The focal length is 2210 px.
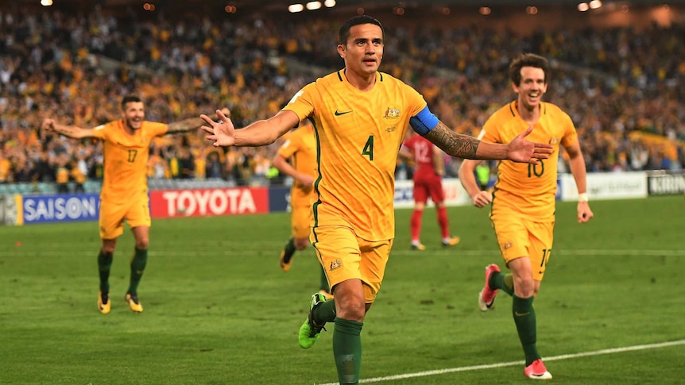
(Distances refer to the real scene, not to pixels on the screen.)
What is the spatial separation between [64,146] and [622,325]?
41.0 meters

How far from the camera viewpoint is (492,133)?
18406mm

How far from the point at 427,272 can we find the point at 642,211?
3289 cm

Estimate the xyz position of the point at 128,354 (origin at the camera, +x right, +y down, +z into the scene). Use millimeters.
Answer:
(-1804, 1365, 18609)

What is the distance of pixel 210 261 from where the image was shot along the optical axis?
37.3 metres

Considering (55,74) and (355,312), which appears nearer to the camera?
(355,312)

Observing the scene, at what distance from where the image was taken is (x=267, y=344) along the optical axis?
19.9m

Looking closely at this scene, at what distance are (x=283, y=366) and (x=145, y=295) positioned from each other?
416 inches

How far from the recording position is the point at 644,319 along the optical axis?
22.7m

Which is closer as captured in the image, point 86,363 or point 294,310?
point 86,363

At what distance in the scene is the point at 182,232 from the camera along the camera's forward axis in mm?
52125

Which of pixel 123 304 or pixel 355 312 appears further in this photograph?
pixel 123 304

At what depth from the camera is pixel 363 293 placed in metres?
13.3

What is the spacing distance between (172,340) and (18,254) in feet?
67.5

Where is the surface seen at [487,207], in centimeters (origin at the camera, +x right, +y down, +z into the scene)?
(452, 47, 6881)

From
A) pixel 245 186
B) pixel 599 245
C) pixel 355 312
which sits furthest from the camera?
pixel 245 186

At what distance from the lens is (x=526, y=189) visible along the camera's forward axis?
18344 millimetres

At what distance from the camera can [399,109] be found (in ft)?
44.9

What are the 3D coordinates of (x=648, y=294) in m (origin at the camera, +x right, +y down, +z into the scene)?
(3.77, 1.25, 27.22)

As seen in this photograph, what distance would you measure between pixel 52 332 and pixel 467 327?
4069 millimetres

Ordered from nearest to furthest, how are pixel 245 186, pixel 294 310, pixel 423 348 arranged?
1. pixel 423 348
2. pixel 294 310
3. pixel 245 186

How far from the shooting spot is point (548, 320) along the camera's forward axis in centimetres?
2278

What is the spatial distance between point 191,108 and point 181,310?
51.5 metres
